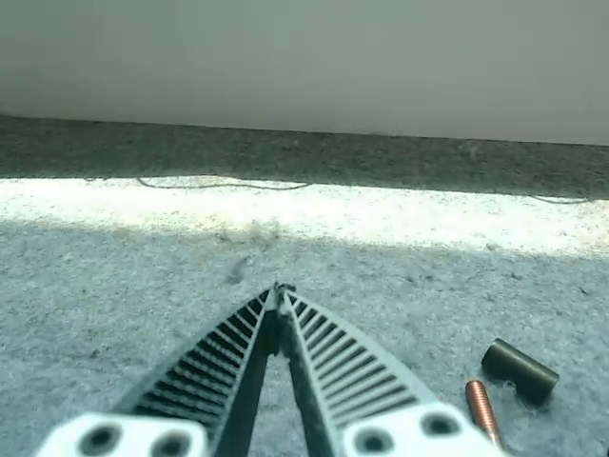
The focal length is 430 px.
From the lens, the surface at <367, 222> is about 13 inches away.
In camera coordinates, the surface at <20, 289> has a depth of 11 inches.
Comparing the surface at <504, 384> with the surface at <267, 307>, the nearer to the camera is the surface at <267, 307>.
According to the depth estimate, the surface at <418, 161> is 16 inches from the camera.
